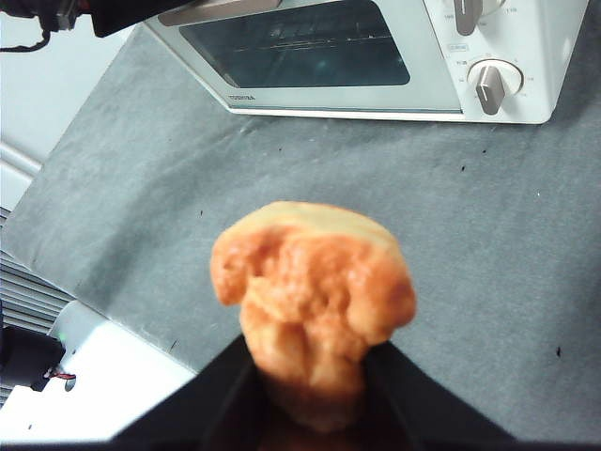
true distance pixel (565, 434) to pixel (44, 170) (centimeters): 88.3
the grey desk near (470, 236) depth (from camera) (centimeters): 34.0
pixel (577, 114) depth (centimeters): 34.1
nearer item, pixel (455, 381) vs the golden-orange bread near (312, 290): golden-orange bread near (312, 290)
pixel (384, 231) camera distance (centimeters): 10.0
farther one between pixel (9, 108) and pixel (565, 434): pixel (9, 108)
pixel (332, 187) distance from lens (centimeters): 43.5
distance from camera to pixel (44, 170) (centimeters): 80.4
